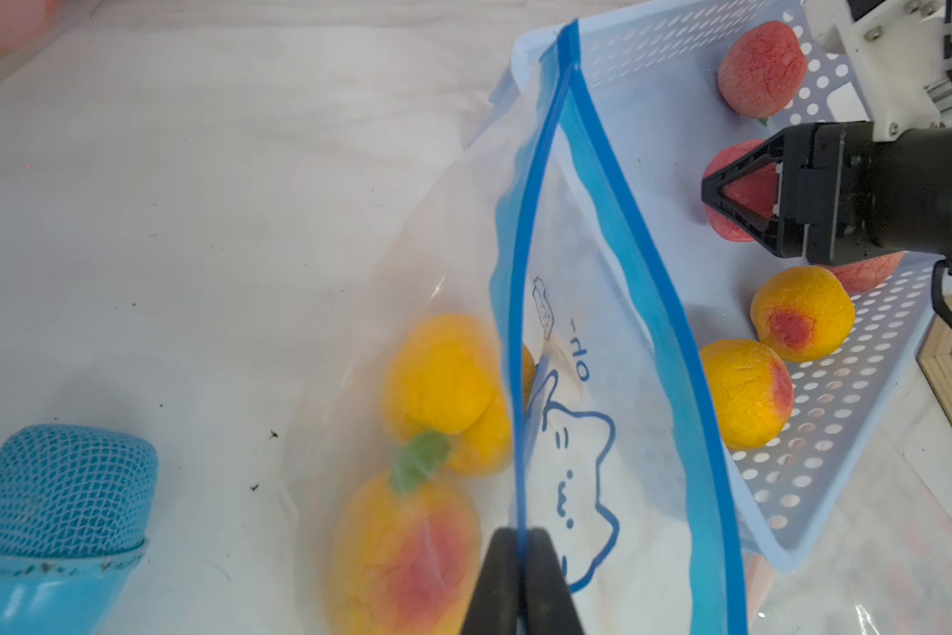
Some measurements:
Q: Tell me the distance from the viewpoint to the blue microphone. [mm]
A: 130 mm
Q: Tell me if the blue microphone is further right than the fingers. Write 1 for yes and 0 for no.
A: 0
